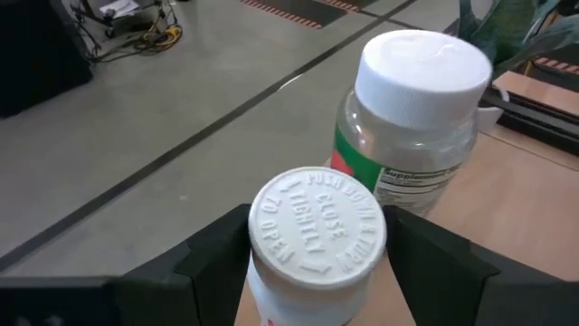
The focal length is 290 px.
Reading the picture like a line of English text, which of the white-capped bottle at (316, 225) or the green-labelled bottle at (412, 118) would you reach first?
The white-capped bottle.

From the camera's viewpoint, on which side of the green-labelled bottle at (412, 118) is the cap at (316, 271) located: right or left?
Left.

